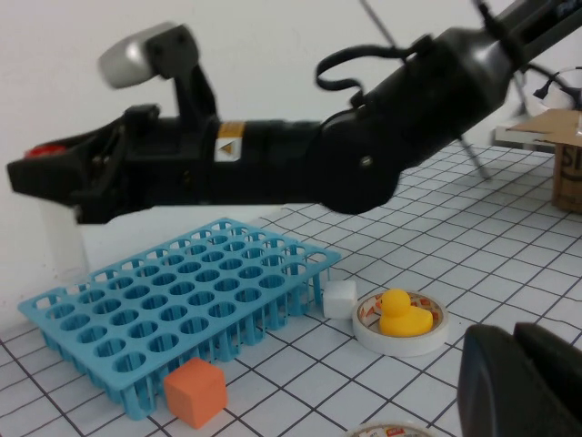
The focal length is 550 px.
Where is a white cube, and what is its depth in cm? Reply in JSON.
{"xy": [338, 299], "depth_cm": 56.4}
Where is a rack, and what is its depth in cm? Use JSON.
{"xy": [183, 301], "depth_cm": 53.4}
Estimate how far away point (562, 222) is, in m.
0.754
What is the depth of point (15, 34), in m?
0.554
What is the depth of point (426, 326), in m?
0.520
